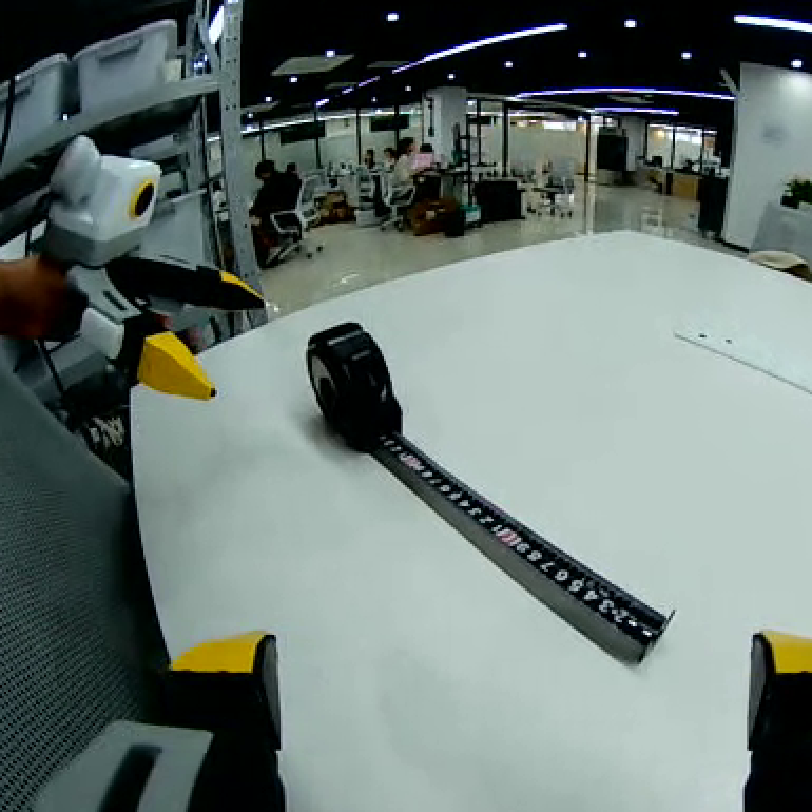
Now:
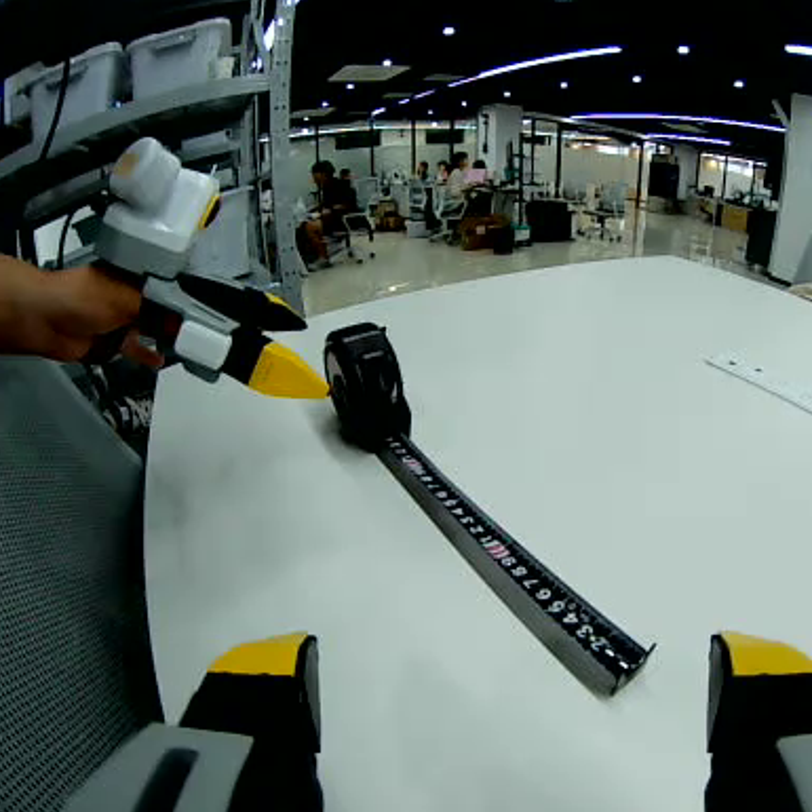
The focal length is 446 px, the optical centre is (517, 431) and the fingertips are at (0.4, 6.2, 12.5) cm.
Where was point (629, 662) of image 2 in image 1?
[652, 630]
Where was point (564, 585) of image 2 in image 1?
[580, 565]
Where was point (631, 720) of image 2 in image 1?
[658, 681]
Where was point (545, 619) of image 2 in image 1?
[566, 598]
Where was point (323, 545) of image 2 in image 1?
[326, 544]
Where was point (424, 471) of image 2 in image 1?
[423, 466]
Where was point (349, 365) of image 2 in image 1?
[337, 367]
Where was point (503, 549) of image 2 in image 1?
[515, 536]
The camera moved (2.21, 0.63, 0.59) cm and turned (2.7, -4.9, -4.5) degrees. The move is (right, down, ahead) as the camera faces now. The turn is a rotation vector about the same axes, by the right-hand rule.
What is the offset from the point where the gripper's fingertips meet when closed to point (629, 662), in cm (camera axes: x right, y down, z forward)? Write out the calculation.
Same point in image 1: (652, 630)
Lens distortion: noticeable, but triangulation still works here
Corrected for the turn = (652, 630) rotated by (-2.7, 4.9, 4.5) degrees = (681, 674)
Parallax in x = 681 - 629 = 52 px
Pixels from centre = 681 - 517 = 164 px
Depth = (focal length · move right - pixels from centre · move ahead) / parallax = (446 · 2.21 - 164 · 0.59) / 52 = (985.66 - 96.76) / 52 = 888.9 / 52 = 17.1 cm
Right of the camera ≈ 4.9 cm
Down from the camera ≈ 10.0 cm
From the fingertips = (right, down, depth) - fingertips = (4.9, 10.0, 17.1) - (0.4, 6.2, 12.5) = (4.5, 3.8, 4.6) cm
Between the fingers? no
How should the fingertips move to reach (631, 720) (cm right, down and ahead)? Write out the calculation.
Same point in image 1: (658, 681)
Lens distortion: noticeable, but triangulation still works here
Corrected for the turn = (658, 681) rotated by (-2.7, 4.9, 4.5) degrees = (684, 730)
Parallax in x = 684 - 631 = 53 px
Pixels from centre = 684 - 517 = 167 px
Depth = (focal length · move right - pixels from centre · move ahead) / parallax = (446 · 2.21 - 167 · 0.59) / 53 = (985.66 - 98.53) / 53 = 887.13 / 53 = 16.7 cm
Right of the camera ≈ 5.2 cm
Down from the camera ≈ 13.1 cm
From the fingertips = (right, down, depth) - fingertips = (5.2, 13.1, 16.7) - (0.4, 6.2, 12.5) = (4.8, 6.9, 4.2) cm
Between the fingers? no
